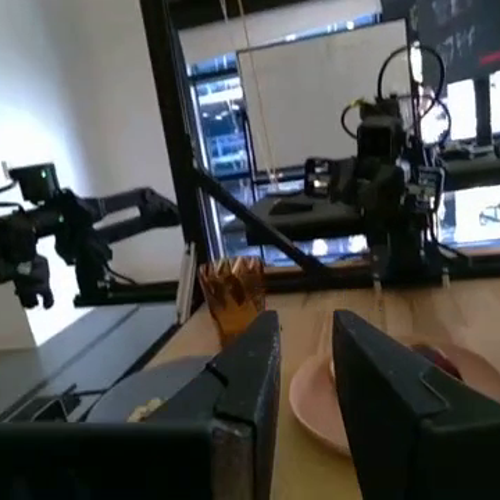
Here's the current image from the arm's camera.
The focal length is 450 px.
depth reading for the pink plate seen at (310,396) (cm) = 44.6
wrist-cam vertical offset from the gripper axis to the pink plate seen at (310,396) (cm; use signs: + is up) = -23.5
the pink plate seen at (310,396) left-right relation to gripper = right
